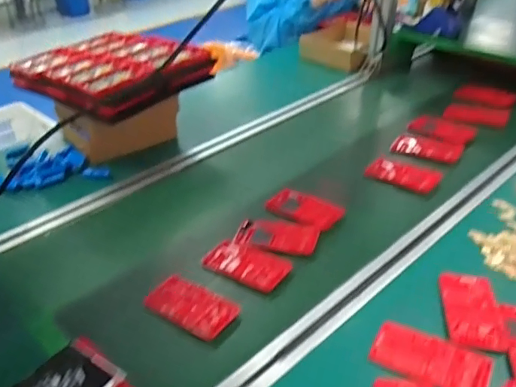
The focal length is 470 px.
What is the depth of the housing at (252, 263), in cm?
67.6
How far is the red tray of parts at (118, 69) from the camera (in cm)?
90.0
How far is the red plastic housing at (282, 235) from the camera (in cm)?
72.0
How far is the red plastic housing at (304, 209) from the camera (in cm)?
77.2
